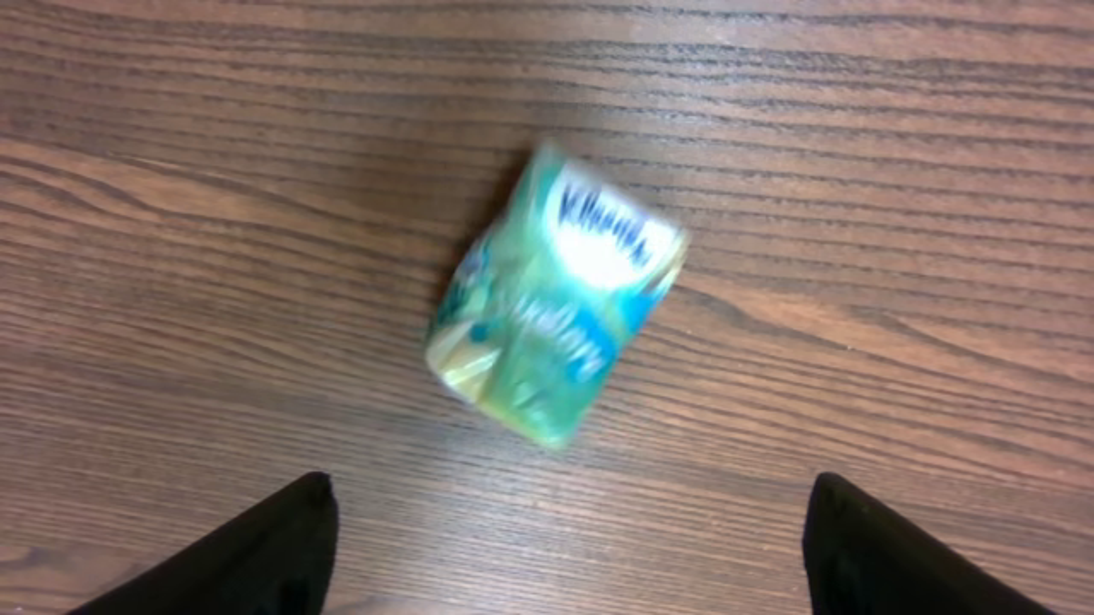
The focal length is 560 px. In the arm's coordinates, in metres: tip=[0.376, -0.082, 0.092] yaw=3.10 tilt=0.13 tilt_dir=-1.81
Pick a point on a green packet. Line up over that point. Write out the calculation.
Green packet: pixel (568, 272)
Spot straight below the gripper: (539, 354)
Gap right in the picture ≈ 0.007 m
Gap up in the picture ≈ 0.024 m
Picture right, in the arm's axes = (cos(yaw), sin(yaw)) = (cos(3.10), sin(3.10)) = (-0.999, 0.042)
Picture up, in the arm's axes = (-sin(yaw), cos(yaw)) = (-0.042, -0.999)
Move = gap right * picture right + gap up * picture up = 0.007 * (-0.999, 0.042) + 0.024 * (-0.042, -0.999) = (-0.008, -0.024) m
Goal = tip + move = (0.376, -0.082) + (-0.008, -0.024) = (0.368, -0.106) m
Length of the move = sqrt((-0.008)^2 + (-0.024)^2) = 0.025 m
Lined up before moving (within 0.02 m)? 0.025 >= 0.02, so no
